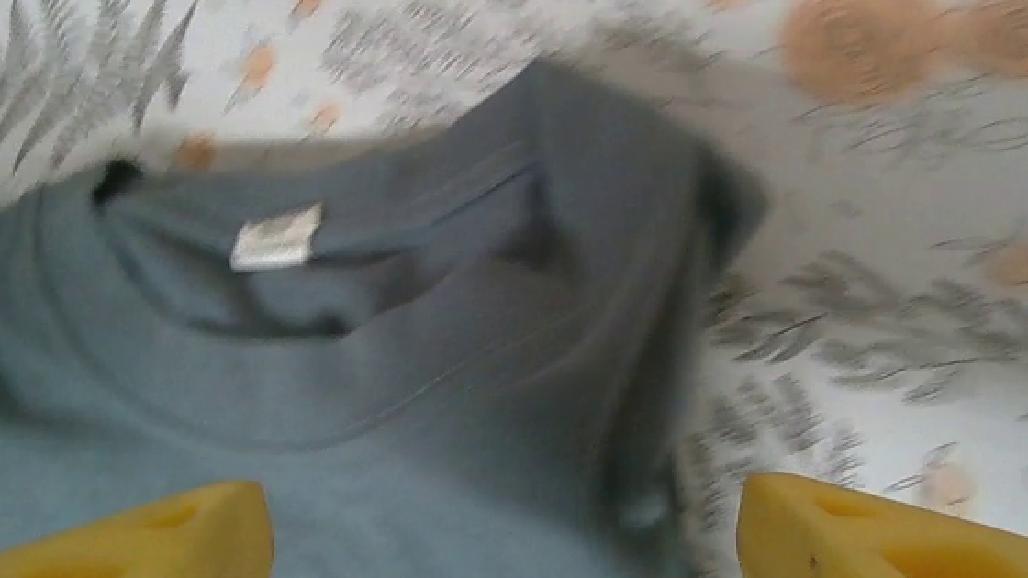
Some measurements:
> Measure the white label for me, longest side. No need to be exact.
3 cm
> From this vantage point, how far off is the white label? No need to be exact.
21 cm
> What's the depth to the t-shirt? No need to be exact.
15 cm
